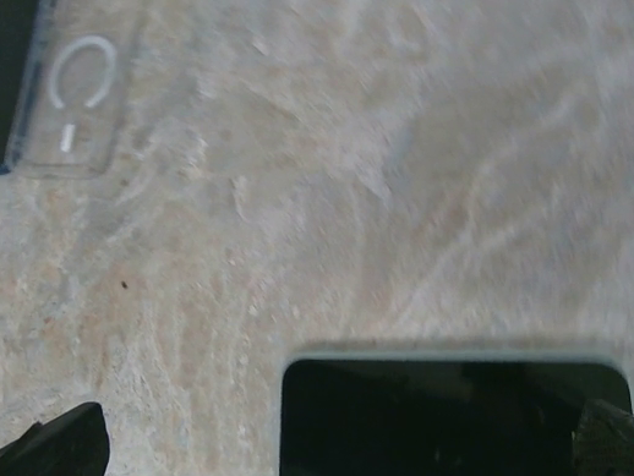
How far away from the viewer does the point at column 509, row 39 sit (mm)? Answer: 240 millimetres
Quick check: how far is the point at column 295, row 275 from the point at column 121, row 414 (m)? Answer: 0.121 metres
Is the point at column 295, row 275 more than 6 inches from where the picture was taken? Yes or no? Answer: yes
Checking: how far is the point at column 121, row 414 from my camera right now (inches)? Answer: 10.1 inches
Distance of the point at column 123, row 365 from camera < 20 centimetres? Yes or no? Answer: no
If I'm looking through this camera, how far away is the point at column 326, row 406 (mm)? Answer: 215 millimetres
